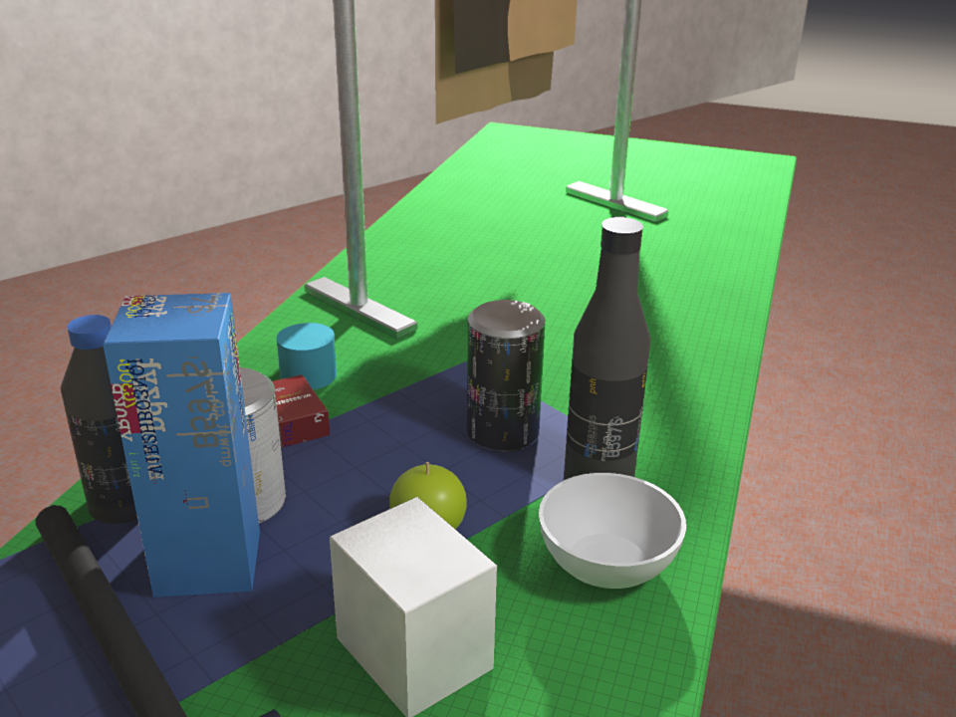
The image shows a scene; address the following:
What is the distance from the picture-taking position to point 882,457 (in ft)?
7.526

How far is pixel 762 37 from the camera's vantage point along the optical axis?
16.593 feet

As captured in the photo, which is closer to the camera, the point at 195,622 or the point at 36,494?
the point at 195,622

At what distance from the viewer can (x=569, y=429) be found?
0.805 meters

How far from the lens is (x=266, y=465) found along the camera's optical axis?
2.481 feet

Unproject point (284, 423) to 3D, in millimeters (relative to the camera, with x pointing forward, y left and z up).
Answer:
(859, 169, -57)

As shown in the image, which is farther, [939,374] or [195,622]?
[939,374]

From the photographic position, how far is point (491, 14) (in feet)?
3.504

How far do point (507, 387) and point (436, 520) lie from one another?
0.209 metres

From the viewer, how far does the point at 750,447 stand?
2.321 m

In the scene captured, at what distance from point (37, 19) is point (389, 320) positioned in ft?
7.582

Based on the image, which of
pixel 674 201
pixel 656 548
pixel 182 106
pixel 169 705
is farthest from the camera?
pixel 182 106

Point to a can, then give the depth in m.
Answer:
(504, 374), 0.825 m

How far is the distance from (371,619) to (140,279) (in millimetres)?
2677

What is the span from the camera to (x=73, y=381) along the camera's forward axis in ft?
2.370

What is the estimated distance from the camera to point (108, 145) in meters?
3.097

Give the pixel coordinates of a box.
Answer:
(414,604)

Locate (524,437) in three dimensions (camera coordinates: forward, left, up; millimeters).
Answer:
(863, -41, -70)

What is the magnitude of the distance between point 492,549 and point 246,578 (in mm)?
186
